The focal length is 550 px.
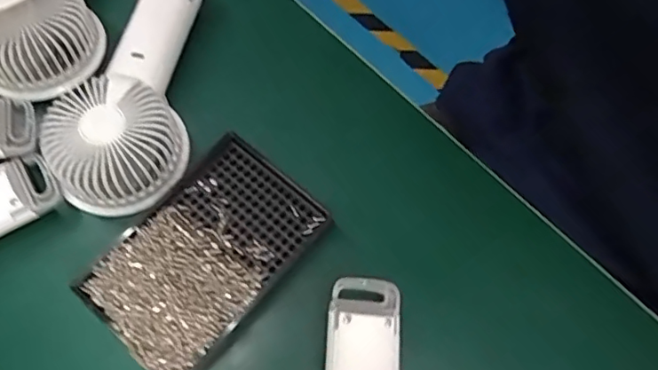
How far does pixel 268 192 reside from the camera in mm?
352

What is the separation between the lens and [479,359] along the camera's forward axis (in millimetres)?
339

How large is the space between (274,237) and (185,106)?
0.376ft

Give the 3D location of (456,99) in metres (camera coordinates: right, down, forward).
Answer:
(0.123, -0.082, 0.537)

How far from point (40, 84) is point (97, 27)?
0.059m

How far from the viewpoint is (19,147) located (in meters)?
0.337

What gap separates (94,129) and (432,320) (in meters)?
0.242

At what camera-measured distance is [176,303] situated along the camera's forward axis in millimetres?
312

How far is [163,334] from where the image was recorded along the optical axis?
306mm

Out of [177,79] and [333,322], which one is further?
[177,79]

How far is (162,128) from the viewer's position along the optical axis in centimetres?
34.7

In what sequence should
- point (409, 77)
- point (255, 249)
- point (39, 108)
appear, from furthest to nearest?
point (409, 77) > point (39, 108) > point (255, 249)

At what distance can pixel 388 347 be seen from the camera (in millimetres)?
302

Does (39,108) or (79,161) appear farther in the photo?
(39,108)

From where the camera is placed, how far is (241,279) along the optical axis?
32.8cm

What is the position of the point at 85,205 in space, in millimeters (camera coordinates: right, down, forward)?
(-158, 13, 351)

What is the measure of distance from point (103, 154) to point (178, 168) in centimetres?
5.0

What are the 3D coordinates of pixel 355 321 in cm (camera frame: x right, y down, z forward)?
(1.5, 7.5, 30.4)

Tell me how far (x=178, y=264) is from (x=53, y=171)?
0.094 metres

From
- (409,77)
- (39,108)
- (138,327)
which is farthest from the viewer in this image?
(409,77)

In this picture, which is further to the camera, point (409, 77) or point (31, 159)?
point (409, 77)

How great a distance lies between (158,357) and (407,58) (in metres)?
1.054

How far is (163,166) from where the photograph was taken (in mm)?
352
